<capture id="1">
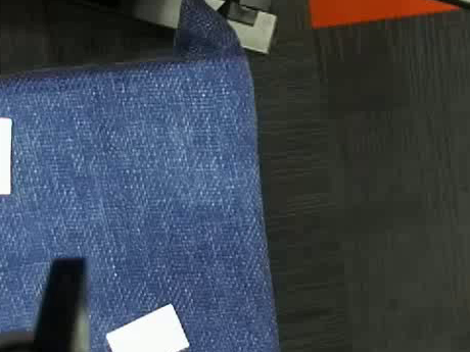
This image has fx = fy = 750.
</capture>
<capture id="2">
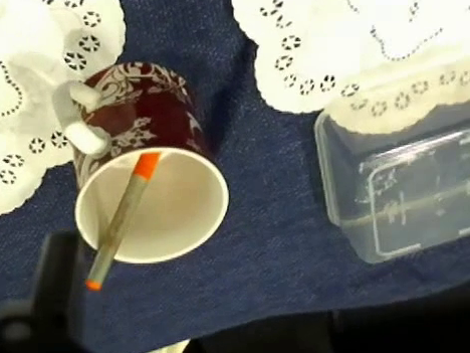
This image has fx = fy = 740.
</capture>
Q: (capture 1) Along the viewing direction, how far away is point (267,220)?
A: 1.4 m
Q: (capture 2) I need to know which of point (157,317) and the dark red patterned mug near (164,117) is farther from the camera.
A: point (157,317)
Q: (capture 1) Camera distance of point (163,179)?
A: 0.6 m
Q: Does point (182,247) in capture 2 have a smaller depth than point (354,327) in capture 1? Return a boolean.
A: true
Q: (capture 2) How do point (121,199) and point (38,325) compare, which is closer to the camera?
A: point (38,325)
